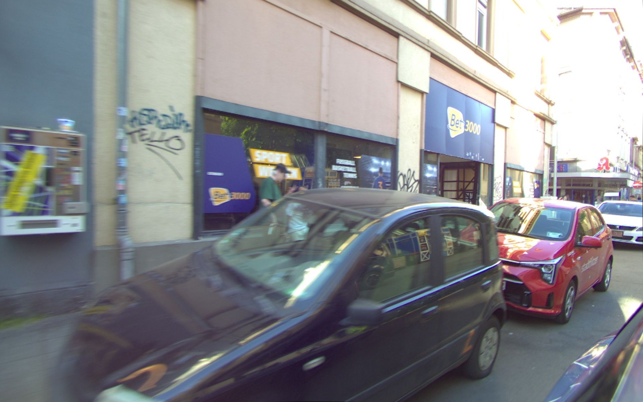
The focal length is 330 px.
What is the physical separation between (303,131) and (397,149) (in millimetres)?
2450

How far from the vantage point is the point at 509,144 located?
40.4ft

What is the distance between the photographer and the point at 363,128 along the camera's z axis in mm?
6867

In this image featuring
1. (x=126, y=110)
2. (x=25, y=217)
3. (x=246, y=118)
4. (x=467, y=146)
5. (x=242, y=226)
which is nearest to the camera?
(x=242, y=226)

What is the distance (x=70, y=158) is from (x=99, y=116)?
711 millimetres

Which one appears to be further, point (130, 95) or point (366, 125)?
point (366, 125)

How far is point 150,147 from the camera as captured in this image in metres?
4.31

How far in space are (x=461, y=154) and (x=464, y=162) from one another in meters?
1.92

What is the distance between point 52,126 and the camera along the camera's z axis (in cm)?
362

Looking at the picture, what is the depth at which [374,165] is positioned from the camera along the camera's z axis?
288 inches

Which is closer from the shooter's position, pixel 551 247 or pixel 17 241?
pixel 17 241

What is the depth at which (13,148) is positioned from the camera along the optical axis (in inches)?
126

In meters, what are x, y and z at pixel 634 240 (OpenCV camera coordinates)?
(9.87, 1.28, 10.34)

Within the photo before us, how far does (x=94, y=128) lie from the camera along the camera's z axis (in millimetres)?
3876

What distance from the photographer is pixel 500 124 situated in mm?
11773

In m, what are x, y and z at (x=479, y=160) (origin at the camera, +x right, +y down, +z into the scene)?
(5.40, -1.16, 11.08)

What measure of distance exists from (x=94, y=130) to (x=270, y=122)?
97.9 inches

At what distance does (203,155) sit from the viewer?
15.5ft

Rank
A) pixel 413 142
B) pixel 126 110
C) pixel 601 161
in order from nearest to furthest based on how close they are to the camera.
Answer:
pixel 126 110 < pixel 413 142 < pixel 601 161

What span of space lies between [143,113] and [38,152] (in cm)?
123

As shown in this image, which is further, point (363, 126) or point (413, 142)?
point (413, 142)

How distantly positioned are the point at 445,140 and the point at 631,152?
38.3 m

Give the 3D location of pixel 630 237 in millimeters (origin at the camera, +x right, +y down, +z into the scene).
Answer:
(9845, 1212, 10432)
